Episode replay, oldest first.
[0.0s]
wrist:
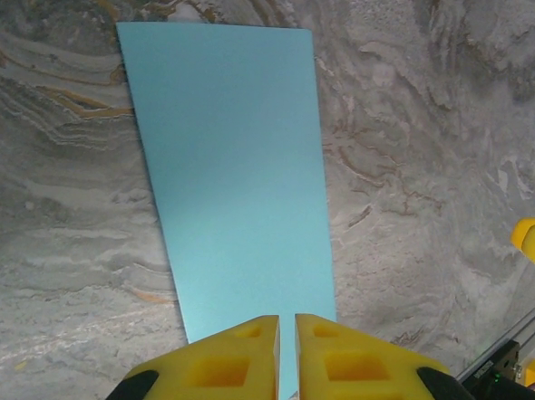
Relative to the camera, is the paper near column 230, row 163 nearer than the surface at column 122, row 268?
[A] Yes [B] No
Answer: B
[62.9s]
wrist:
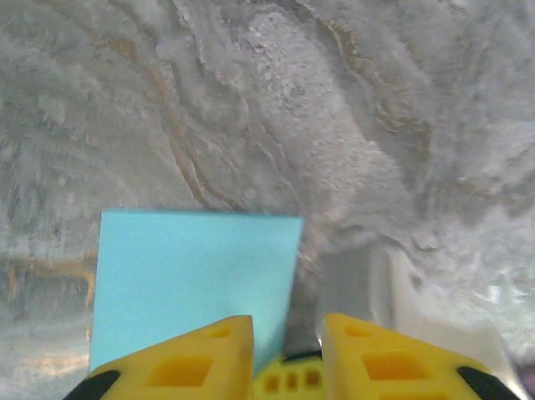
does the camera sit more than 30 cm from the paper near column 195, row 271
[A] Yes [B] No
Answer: B
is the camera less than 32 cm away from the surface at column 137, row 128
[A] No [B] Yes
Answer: B
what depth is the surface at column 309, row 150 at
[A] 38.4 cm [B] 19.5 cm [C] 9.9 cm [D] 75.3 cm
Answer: B
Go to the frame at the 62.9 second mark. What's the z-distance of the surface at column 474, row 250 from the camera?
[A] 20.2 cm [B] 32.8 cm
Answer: B
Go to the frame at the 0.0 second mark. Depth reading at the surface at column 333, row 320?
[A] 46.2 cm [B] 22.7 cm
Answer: B
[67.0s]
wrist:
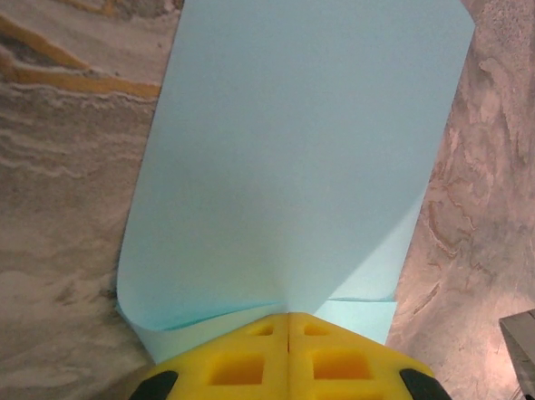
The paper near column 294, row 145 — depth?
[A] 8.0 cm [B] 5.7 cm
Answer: A
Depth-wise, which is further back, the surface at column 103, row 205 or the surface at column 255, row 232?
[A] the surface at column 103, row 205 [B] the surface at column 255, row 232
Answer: B
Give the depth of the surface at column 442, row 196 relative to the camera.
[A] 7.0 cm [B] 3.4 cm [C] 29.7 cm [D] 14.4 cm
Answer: D
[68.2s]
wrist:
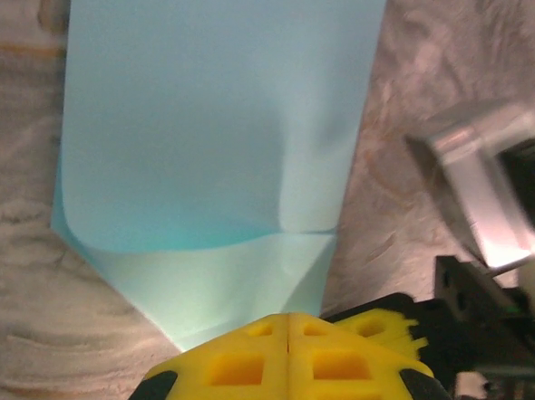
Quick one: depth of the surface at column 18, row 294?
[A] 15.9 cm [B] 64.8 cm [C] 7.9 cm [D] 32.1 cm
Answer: C
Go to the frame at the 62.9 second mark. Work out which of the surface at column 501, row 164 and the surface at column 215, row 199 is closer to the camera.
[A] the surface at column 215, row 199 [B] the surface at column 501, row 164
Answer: A
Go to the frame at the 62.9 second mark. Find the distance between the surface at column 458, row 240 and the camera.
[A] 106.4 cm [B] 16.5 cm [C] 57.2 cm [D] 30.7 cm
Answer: D
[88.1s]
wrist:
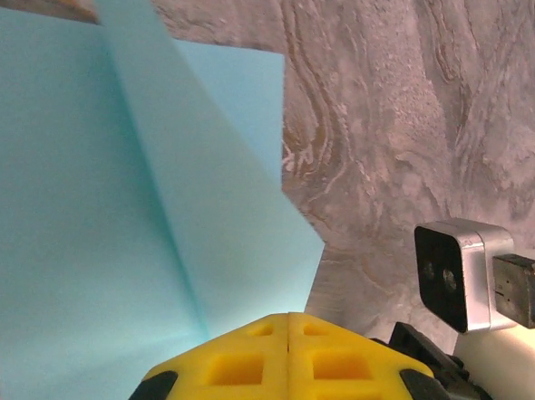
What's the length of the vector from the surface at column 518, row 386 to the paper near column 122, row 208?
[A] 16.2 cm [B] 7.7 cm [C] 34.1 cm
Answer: A
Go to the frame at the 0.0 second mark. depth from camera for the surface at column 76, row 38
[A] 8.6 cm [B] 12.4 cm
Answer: B
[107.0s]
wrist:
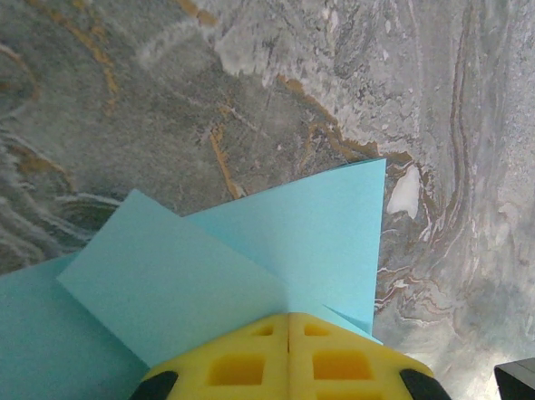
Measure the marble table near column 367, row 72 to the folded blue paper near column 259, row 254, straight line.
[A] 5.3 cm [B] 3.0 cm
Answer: A
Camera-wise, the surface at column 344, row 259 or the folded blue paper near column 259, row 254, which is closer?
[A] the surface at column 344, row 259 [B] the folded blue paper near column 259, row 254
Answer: B
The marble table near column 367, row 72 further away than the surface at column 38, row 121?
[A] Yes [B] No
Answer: A
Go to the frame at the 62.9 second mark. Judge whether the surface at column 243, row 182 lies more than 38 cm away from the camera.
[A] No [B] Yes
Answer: A
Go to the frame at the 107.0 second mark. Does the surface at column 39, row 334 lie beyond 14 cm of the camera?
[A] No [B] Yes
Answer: A
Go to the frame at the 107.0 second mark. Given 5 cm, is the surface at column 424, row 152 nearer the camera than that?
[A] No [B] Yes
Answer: A
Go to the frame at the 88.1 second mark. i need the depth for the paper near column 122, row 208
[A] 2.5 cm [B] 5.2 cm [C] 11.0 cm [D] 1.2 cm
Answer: C
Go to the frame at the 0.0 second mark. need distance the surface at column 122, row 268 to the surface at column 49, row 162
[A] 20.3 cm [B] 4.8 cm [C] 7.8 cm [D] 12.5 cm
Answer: B
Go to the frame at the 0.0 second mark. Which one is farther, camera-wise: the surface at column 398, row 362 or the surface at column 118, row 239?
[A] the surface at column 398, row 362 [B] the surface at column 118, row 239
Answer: B
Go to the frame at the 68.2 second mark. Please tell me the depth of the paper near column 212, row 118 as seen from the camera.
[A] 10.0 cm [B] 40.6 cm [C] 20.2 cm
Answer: A
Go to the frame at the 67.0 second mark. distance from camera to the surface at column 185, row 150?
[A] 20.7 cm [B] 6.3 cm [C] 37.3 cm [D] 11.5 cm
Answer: B
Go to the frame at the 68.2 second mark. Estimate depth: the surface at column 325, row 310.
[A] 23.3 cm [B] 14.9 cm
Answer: B
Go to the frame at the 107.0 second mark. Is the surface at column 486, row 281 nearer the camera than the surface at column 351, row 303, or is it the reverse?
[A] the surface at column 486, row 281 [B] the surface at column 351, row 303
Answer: B
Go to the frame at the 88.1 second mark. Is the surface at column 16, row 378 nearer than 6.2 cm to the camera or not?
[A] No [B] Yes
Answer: A
